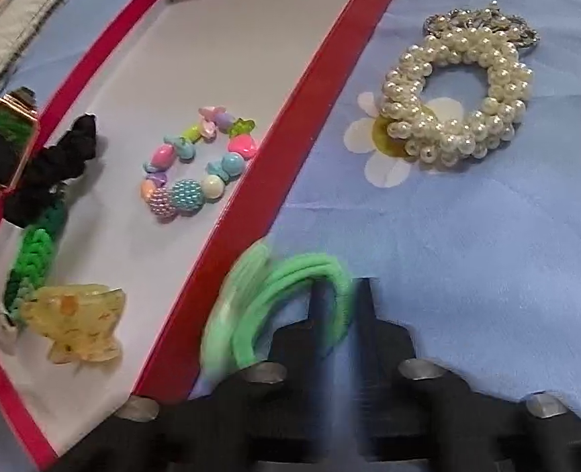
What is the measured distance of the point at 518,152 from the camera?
0.398ft

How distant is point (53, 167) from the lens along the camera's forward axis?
0.20 meters

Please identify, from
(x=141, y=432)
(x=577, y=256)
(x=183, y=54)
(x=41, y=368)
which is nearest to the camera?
(x=141, y=432)

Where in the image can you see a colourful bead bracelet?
(199, 169)

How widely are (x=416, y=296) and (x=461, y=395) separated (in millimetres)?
51

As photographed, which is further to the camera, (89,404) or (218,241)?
(89,404)

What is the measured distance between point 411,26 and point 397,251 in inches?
4.28

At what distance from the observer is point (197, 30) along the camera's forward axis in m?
0.24

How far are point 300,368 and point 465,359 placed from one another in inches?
1.99

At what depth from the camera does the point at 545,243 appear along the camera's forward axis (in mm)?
107

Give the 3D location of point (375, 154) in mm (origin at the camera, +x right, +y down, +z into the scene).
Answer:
(31, -30, 147)

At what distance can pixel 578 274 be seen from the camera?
0.10 metres

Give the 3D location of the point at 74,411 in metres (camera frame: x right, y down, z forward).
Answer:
(-0.101, 0.083, 0.161)

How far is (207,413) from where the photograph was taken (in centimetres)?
7.3

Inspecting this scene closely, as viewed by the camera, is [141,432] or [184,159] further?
[184,159]

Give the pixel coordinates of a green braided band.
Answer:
(35, 253)

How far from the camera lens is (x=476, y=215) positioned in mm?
121

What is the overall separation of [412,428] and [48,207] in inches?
8.68

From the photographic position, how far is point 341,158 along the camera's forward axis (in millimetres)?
153

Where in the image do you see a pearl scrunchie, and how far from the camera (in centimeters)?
(461,99), 13.9 centimeters
